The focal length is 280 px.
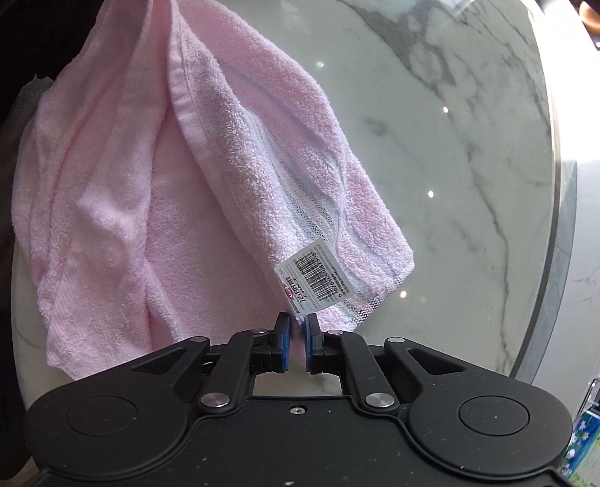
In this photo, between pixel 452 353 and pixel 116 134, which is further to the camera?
pixel 452 353

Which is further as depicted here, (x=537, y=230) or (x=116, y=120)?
(x=537, y=230)

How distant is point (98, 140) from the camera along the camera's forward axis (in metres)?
0.14

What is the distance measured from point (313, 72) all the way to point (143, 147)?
15.1 cm

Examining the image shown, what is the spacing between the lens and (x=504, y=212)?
0.807ft

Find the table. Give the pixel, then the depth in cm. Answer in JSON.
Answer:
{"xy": [450, 131], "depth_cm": 22.8}

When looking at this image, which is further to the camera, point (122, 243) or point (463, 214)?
point (463, 214)

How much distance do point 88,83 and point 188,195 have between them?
0.12 metres

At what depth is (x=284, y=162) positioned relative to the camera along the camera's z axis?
0.514 feet

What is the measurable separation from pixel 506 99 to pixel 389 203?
9.52 inches

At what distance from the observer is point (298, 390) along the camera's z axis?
0.22 m

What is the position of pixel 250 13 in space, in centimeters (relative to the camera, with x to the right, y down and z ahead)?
(-4.5, -22.3, 18.9)

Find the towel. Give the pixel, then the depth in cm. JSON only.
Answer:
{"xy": [188, 180], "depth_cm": 16.2}

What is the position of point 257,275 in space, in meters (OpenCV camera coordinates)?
(-0.025, 0.014, 0.169)

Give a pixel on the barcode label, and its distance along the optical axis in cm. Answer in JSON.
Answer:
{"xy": [313, 279], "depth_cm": 14.2}

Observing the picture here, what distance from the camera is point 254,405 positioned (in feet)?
0.18

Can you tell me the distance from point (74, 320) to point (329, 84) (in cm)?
26.7

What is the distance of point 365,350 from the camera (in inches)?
3.30

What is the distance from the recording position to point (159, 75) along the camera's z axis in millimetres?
137

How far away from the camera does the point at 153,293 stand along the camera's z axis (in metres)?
0.16
